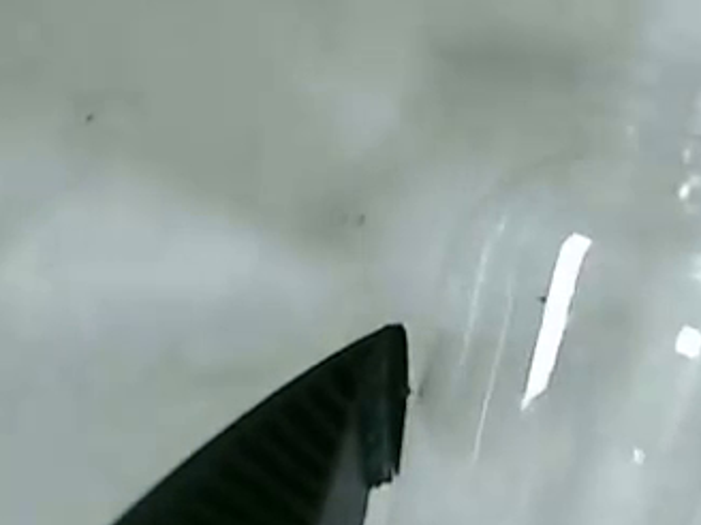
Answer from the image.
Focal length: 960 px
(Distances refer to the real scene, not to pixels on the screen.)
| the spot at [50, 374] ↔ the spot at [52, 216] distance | 2.4 cm. |
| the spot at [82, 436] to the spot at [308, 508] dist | 6.0 cm. |
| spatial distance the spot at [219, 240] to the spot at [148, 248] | 1.0 cm. |
